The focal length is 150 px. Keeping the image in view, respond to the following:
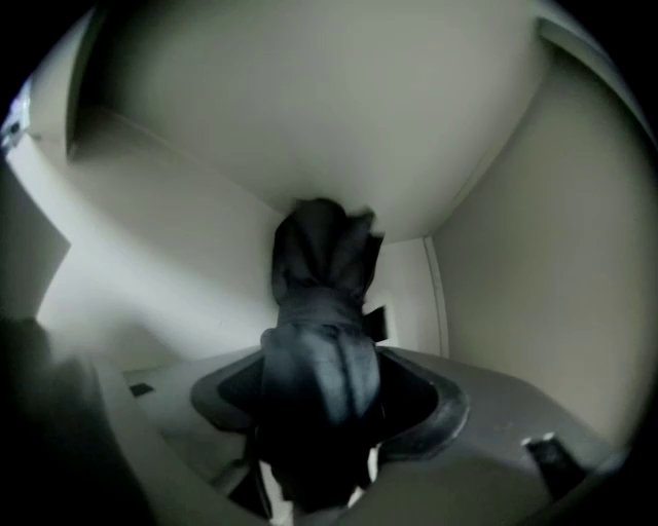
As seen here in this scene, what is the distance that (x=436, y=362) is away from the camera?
6.6 cm

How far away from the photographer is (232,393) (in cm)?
5.3

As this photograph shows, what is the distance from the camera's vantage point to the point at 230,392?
2.04 inches

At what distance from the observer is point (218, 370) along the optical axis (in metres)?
0.057

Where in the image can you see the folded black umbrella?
(318, 299)

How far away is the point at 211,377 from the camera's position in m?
0.051
